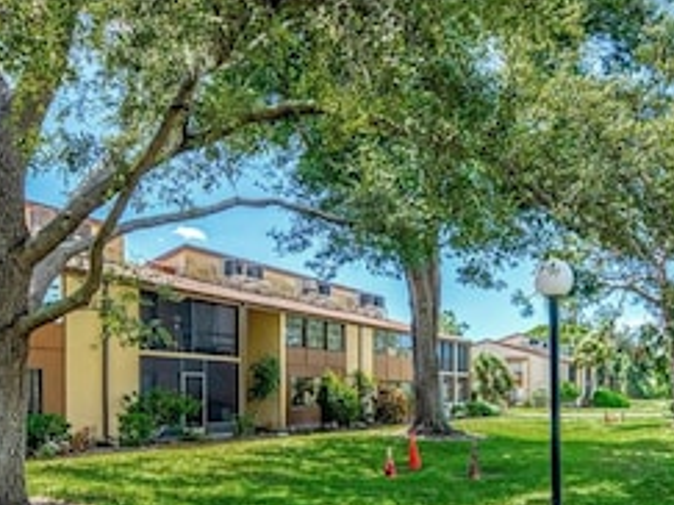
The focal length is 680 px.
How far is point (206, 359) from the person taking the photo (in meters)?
23.8

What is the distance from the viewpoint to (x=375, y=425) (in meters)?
27.1

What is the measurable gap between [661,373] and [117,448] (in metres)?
40.5

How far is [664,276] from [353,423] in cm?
1412

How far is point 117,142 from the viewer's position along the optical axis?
10202 mm

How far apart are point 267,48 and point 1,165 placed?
14.9ft

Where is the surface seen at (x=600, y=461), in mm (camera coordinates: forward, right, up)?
(14323, 6090, -4812)

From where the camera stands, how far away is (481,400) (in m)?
39.6

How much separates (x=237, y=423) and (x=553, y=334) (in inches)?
716

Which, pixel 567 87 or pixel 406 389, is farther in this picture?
pixel 406 389

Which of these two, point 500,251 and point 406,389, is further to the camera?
point 406,389

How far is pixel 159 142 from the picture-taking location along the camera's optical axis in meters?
8.32

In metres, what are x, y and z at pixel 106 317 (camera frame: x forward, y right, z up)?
(13.60, -4.17, -1.39)

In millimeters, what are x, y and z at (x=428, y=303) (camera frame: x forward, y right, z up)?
(21446, 3025, -1749)

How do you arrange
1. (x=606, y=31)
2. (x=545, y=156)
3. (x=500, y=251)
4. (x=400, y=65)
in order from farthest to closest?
1. (x=606, y=31)
2. (x=500, y=251)
3. (x=545, y=156)
4. (x=400, y=65)

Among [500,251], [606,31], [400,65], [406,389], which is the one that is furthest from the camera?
[406,389]

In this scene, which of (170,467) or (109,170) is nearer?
(109,170)

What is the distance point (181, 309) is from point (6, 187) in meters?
13.5

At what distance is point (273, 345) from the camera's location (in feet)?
83.9

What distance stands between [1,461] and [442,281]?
1615 centimetres

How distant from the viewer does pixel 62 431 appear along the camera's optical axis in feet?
57.9

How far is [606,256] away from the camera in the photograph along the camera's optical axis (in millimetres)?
14339

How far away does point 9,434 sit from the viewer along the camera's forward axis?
9.42 meters
